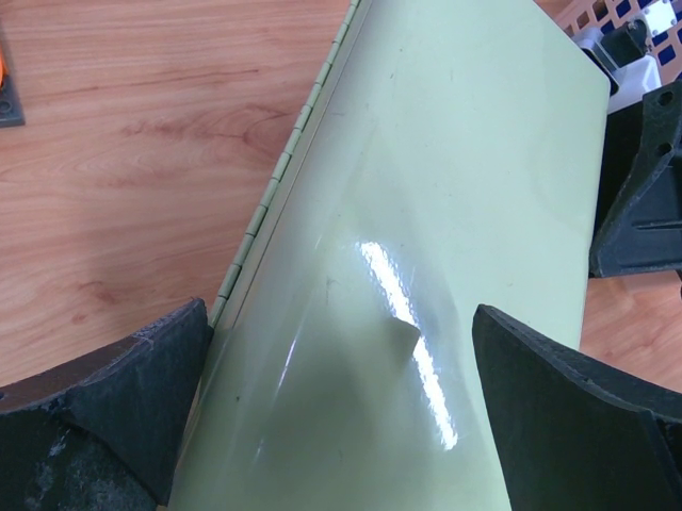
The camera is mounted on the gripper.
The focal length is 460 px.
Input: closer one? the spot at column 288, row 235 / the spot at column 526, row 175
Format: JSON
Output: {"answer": "spot at column 288, row 235"}
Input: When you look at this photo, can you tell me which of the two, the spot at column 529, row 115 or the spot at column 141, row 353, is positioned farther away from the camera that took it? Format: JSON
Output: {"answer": "spot at column 529, row 115"}
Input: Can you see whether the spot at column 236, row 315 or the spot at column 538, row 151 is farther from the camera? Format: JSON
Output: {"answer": "spot at column 538, row 151"}
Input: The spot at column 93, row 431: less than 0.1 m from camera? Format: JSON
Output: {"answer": true}
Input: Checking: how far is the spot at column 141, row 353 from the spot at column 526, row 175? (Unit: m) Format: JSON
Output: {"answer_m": 0.179}
